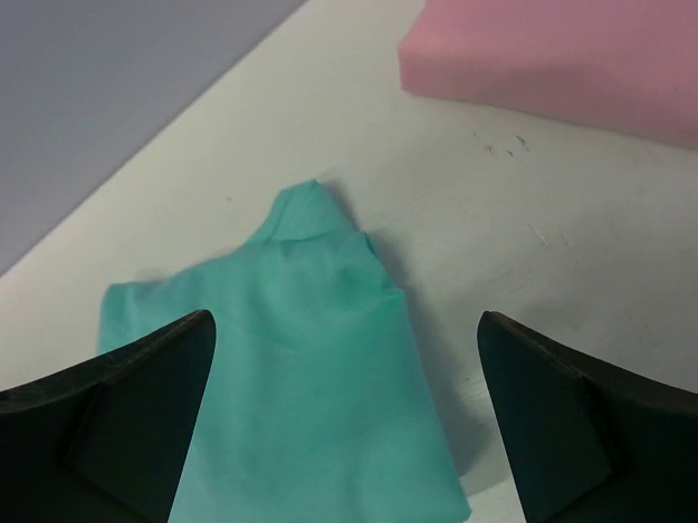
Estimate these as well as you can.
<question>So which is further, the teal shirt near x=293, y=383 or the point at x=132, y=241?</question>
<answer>point at x=132, y=241</answer>
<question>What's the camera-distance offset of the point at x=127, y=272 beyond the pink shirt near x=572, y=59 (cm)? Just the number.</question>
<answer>16.3</answer>
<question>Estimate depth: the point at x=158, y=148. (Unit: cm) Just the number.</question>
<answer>35.2</answer>
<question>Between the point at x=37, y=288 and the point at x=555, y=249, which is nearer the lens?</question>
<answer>point at x=555, y=249</answer>
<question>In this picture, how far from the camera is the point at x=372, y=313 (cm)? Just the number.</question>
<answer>23.0</answer>
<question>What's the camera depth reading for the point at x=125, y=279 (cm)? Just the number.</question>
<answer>35.1</answer>
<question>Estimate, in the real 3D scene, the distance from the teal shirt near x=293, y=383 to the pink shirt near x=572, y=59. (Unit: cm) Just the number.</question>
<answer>20.6</answer>
